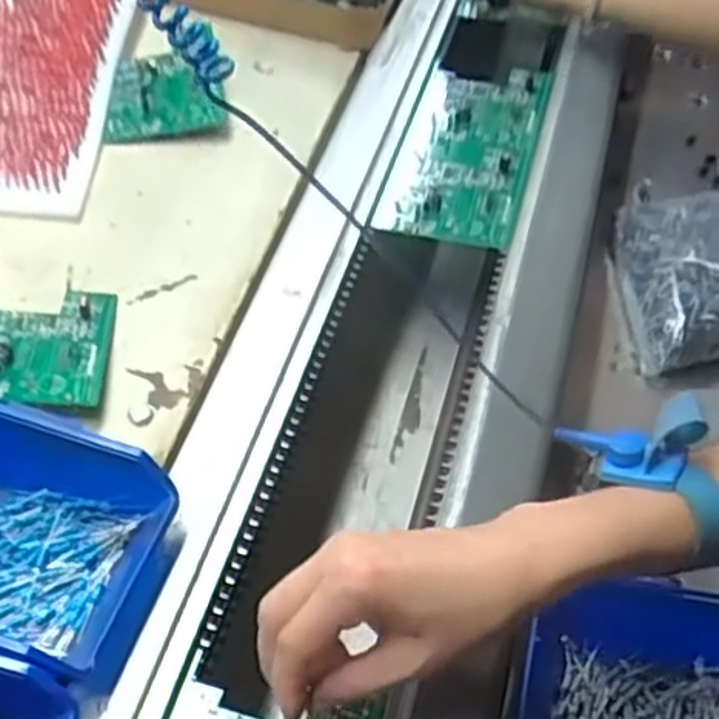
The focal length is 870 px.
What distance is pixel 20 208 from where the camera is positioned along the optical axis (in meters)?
0.626

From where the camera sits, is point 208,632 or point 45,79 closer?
point 208,632

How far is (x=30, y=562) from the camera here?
430mm

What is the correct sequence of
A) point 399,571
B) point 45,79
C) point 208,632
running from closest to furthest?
point 399,571 → point 208,632 → point 45,79

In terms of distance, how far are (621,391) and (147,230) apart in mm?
351

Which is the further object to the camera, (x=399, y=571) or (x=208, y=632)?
(x=208, y=632)

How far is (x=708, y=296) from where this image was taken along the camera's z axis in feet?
2.059

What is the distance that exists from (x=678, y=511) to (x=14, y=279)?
43.4 centimetres

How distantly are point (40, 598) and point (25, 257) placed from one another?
0.264 meters

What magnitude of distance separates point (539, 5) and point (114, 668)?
0.645 meters

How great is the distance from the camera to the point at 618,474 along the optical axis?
1.279 feet

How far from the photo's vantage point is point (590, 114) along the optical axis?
0.755 m

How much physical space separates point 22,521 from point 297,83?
49.2cm

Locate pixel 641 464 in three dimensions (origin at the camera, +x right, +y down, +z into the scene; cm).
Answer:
(12.1, 4.8, 38.7)

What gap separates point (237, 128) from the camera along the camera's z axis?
2.352 ft

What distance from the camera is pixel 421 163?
708mm

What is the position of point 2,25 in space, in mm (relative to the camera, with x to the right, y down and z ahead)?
(-291, -260, 757)

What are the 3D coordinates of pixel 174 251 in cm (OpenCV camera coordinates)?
(-13.0, -7.0, 62.7)

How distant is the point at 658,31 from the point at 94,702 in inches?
26.17

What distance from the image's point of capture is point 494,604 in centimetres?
33.6

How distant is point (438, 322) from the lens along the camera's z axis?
75.6 cm

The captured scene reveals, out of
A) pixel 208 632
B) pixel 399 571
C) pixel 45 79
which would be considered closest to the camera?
pixel 399 571
